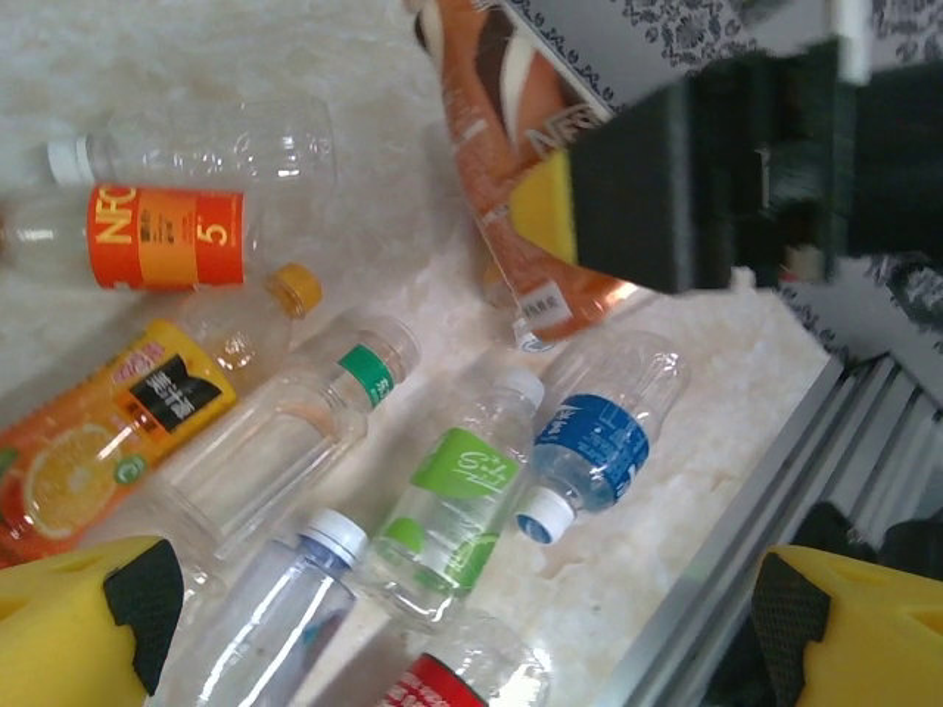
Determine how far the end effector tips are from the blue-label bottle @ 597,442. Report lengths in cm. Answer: The gap is 26.2cm.
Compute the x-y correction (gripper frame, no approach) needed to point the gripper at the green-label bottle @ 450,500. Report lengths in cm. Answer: Aligning the claw with the green-label bottle @ 450,500 in the tool frame takes 0.8cm left and 12.7cm down.
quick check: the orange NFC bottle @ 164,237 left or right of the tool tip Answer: left
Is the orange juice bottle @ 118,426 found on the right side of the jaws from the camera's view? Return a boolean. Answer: false
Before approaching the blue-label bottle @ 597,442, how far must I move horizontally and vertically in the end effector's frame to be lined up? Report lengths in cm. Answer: The alignment correction needed for the blue-label bottle @ 597,442 in gripper coordinates is 7.8cm right and 12.3cm down.
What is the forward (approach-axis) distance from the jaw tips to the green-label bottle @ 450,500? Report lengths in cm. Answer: Around 17.0cm to go.
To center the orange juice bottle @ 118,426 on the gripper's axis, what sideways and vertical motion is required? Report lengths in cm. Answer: It's 15.8cm left and 7.1cm down in the gripper's frame.
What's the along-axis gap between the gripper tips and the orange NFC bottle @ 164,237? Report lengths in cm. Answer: 23.1cm forward.
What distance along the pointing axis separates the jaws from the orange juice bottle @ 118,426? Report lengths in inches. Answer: Approx. 5.9in.
